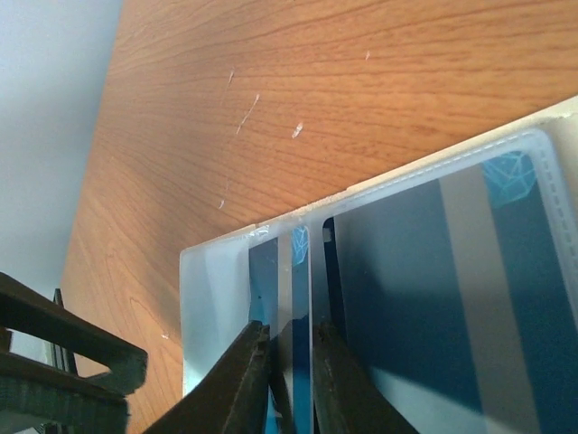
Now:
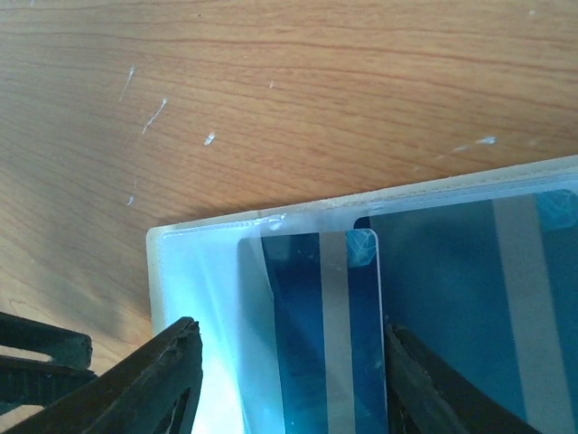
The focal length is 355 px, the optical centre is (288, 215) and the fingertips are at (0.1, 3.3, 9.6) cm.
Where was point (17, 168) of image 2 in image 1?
[144, 178]
